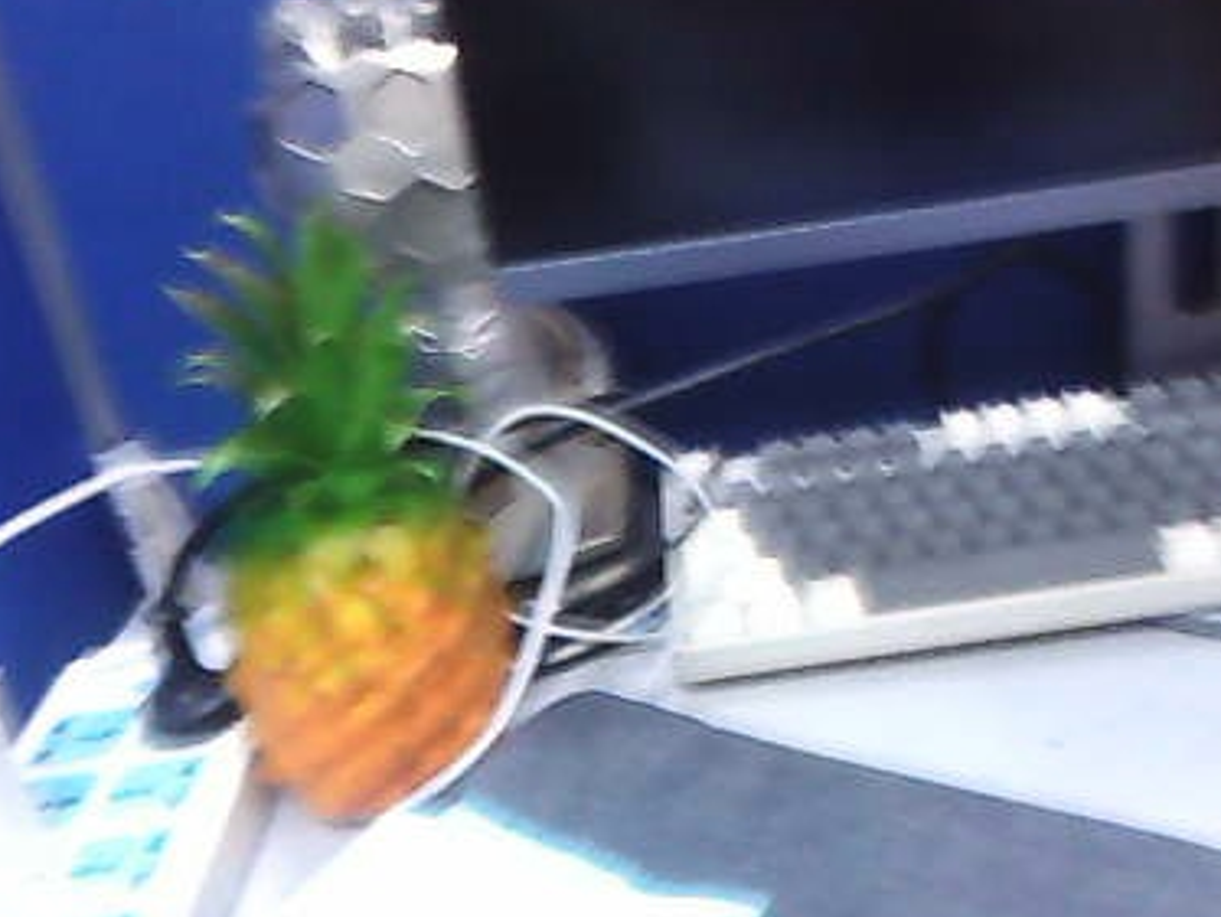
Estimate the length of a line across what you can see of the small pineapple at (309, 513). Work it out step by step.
Physical span ≈ 7.8 cm
Edge pixels: (230, 525), (457, 493)
Span in pixels = √((457 − 230)² + (525 − 493)²) = 229 px
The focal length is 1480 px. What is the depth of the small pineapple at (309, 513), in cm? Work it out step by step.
Distance from the camera = focal length × physical span ÷ span in pixels = 1480 × 7.8 ÷ 229 = 50.4 cm
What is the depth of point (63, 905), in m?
0.478
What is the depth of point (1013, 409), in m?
0.673
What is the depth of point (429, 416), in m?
0.573
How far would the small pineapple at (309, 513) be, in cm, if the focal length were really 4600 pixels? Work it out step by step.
Distance from the camera = focal length × physical span ÷ span in pixels = 4600 × 7.8 ÷ 229 = 156.7 cm
